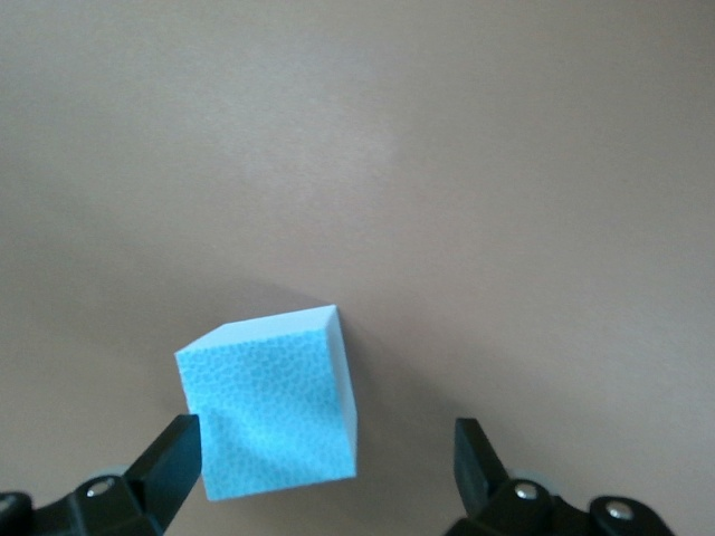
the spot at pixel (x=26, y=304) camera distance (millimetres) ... 219
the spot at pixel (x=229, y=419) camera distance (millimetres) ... 161
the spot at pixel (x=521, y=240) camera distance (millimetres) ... 224
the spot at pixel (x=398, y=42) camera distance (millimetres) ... 216
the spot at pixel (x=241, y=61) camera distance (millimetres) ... 214
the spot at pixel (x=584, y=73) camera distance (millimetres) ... 219
